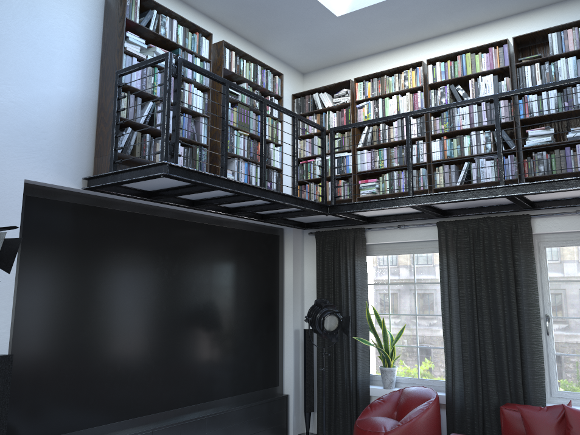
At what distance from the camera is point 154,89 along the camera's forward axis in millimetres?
4623

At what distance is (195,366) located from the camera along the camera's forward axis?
5292 millimetres

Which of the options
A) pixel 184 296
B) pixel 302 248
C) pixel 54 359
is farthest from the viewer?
pixel 302 248

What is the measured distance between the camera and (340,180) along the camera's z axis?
20.7ft

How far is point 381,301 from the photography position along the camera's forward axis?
6.28 m

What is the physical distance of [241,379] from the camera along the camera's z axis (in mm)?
5832

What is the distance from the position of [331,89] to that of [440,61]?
1403mm

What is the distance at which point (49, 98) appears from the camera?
162 inches

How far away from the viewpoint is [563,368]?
5.12 meters

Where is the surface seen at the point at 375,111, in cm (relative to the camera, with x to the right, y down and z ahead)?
(98, -122, 616)

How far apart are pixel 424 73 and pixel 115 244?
12.1 feet

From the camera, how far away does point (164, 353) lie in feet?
16.4

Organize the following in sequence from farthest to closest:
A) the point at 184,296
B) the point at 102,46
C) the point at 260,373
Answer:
1. the point at 260,373
2. the point at 184,296
3. the point at 102,46

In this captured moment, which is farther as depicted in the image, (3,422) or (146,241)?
(146,241)

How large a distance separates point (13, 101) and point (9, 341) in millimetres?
1710

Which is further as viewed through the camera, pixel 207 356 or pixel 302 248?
pixel 302 248

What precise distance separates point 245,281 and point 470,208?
8.32 feet

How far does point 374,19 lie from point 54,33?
3232 millimetres

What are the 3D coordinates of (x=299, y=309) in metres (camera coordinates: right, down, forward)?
(0.12, 1.12, 6.62)

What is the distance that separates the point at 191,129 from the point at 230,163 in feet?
2.14

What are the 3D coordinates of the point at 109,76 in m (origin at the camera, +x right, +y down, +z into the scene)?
(-1.49, -1.16, 4.41)

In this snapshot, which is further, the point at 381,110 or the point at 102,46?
the point at 381,110

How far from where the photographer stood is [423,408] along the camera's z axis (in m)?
5.00
